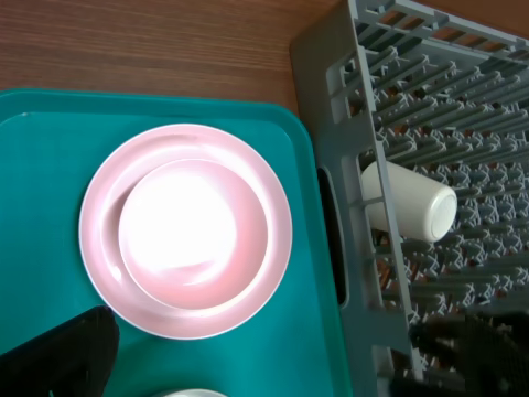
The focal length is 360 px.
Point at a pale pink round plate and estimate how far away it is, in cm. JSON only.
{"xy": [184, 227], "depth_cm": 31.8}
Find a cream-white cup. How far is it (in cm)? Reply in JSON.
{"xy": [424, 199], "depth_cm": 33.6}
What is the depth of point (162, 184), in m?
0.312
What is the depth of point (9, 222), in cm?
26.0
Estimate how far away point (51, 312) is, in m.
0.264
